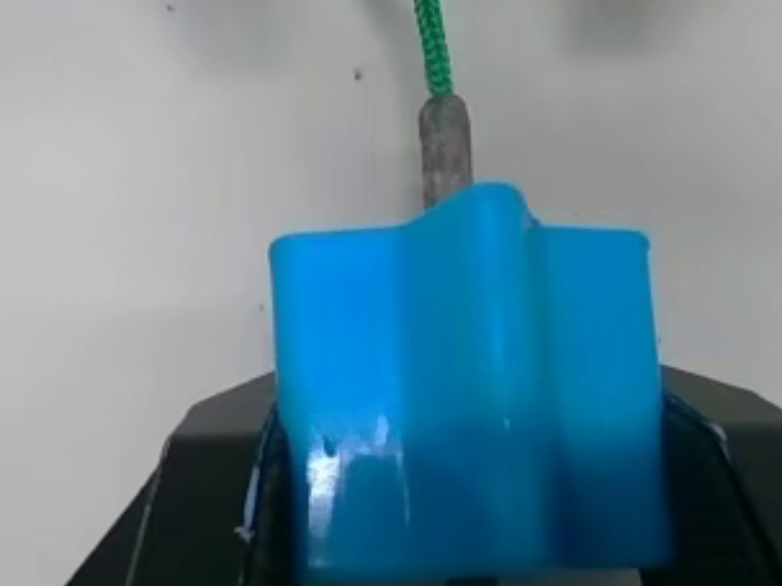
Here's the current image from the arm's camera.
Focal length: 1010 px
Q: How wide does the hand have to open to take the blue block at column 469, row 363 in cm? No need to be exact. Digits only.
A: 3
